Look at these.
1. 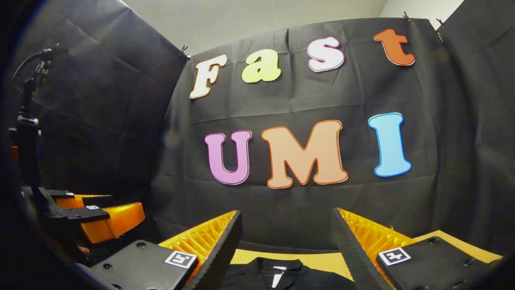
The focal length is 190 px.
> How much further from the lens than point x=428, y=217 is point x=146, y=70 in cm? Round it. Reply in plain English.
Something like 42 centimeters.
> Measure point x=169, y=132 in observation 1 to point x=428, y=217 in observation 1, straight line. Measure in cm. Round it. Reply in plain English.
About 151 centimeters.
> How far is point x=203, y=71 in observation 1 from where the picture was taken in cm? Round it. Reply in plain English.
Looks like 115 centimeters.
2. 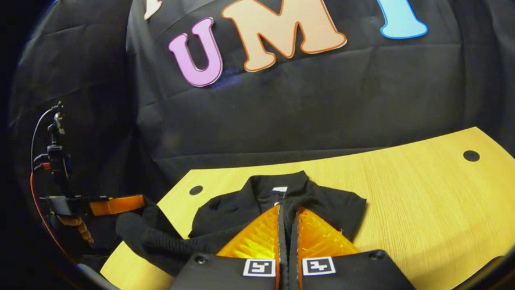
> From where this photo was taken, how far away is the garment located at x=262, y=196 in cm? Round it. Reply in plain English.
Roughly 49 centimeters from the viewpoint.
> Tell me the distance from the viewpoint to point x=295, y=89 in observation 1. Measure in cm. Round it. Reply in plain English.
It's 88 centimeters away.
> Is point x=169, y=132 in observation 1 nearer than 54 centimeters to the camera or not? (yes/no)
no
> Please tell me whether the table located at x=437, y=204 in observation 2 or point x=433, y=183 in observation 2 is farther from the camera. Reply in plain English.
It's point x=433, y=183 in observation 2.
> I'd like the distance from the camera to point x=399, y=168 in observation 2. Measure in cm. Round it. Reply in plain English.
Roughly 38 centimeters from the viewpoint.
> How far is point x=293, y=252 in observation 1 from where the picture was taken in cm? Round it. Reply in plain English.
Depth: 74 centimeters.
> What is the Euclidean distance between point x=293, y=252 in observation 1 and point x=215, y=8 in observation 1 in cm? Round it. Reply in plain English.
About 232 centimeters.
